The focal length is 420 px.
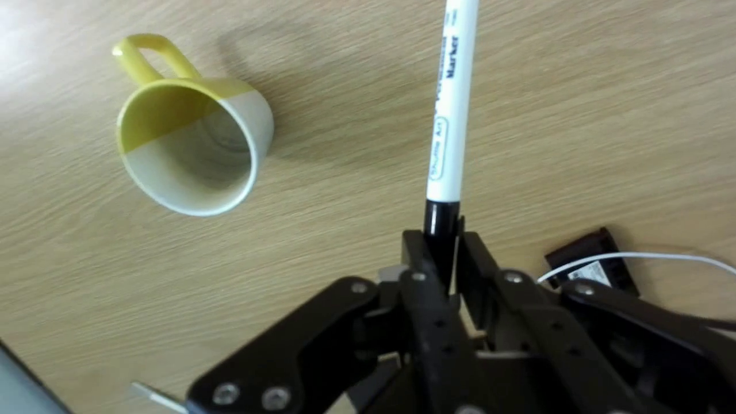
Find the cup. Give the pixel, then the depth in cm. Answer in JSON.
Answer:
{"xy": [190, 149], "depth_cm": 36.2}

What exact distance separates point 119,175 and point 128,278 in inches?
5.55

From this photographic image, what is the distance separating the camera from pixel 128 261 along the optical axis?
1.588ft

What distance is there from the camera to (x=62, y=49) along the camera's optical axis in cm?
36.6

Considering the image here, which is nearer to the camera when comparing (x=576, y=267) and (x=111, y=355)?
(x=576, y=267)

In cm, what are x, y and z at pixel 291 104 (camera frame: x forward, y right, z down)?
(37.4, -6.9, -9.2)

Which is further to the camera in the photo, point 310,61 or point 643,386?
point 310,61

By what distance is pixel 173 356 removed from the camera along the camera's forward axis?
55.8cm

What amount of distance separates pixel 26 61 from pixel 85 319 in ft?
1.056

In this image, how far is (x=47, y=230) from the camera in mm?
473

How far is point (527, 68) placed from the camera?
1.125ft

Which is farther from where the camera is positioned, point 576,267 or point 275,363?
point 576,267

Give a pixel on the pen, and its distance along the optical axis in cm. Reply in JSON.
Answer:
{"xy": [452, 104], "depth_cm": 15.0}

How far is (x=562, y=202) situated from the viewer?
1.290ft

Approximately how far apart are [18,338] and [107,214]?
273mm

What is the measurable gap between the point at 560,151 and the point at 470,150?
0.255 ft

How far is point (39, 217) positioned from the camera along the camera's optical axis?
1.525 ft

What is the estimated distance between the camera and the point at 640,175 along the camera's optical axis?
374 millimetres

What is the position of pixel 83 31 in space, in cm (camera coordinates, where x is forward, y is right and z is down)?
(35.7, -24.2, -15.1)
